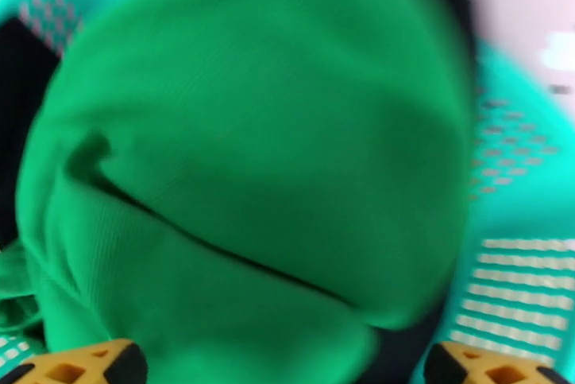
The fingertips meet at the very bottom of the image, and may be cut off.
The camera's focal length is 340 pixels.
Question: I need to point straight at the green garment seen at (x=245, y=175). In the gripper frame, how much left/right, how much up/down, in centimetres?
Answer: 1.3 cm to the left, 4.7 cm up

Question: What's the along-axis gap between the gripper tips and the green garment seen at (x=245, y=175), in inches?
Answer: 1.2 in

